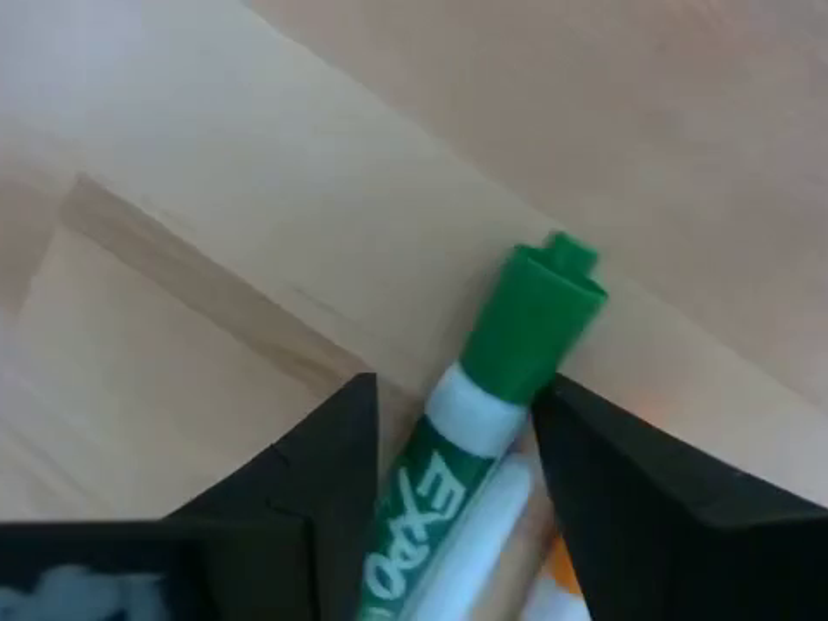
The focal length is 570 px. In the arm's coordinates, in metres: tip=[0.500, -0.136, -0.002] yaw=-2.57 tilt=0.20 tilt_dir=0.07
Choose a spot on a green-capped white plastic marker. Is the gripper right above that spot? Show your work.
Green-capped white plastic marker: at (545, 301)
Going straight down, the gripper lands at: (468, 406)
Gap right in the picture: about 0.013 m
Gap up in the picture: about 0.025 m
Picture right, in the arm's axes = (cos(yaw), sin(yaw)) = (cos(-2.57), sin(-2.57)) = (-0.841, -0.541)
Picture up, in the arm's axes = (-sin(yaw), cos(yaw)) = (0.541, -0.841)
Move = gap right * picture right + gap up * picture up = 0.013 * (-0.841, -0.541) + 0.025 * (0.541, -0.841) = (0.003, -0.028) m
Goal = tip + move = (0.500, -0.136) + (0.003, -0.028) = (0.503, -0.164) m
Length of the move = sqrt(0.003^2 + (-0.028)^2) = 0.028 m
Lined up (within 0.02 m)? 0.028 >= 0.02, so no
